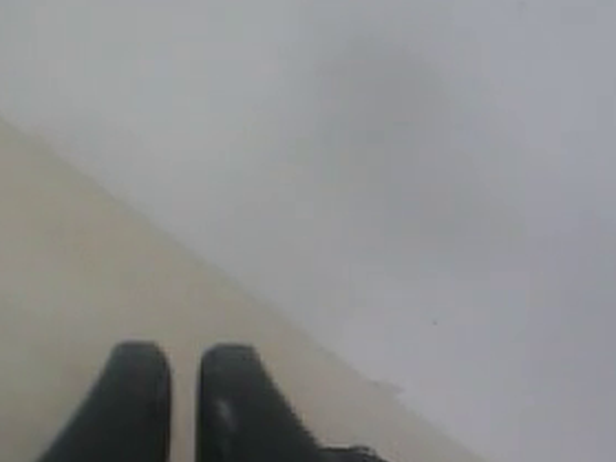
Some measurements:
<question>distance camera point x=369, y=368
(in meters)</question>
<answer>0.801</answer>
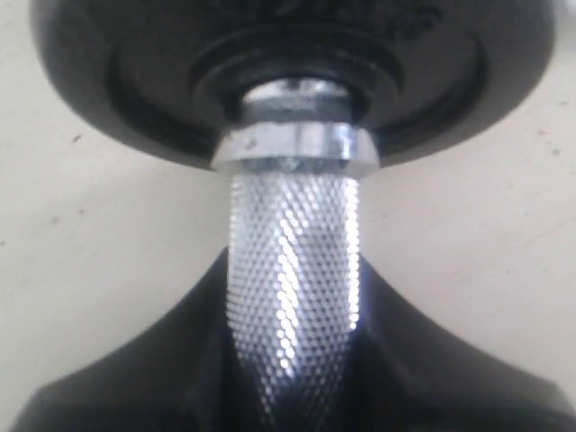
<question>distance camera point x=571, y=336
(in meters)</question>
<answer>0.131</answer>
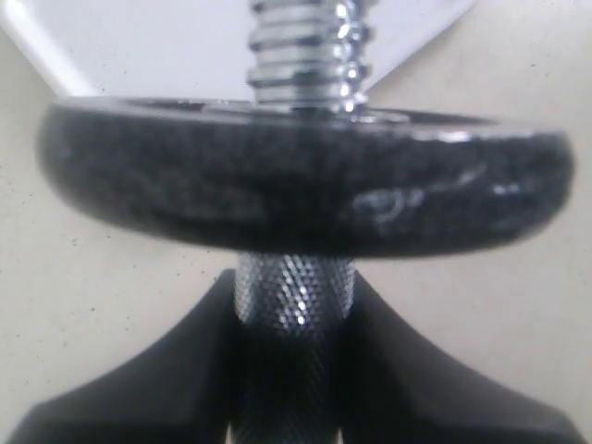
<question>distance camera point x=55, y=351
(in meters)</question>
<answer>0.221</answer>
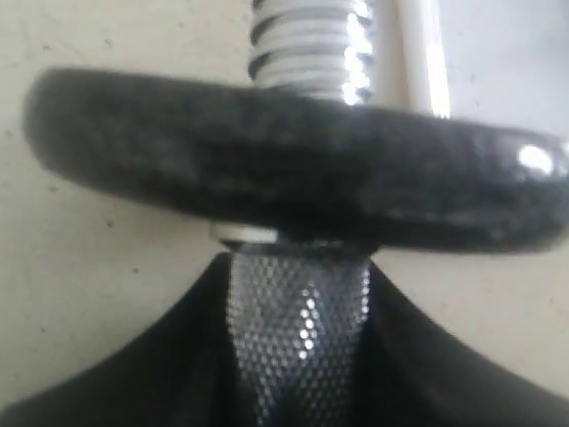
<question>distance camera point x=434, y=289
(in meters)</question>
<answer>0.167</answer>
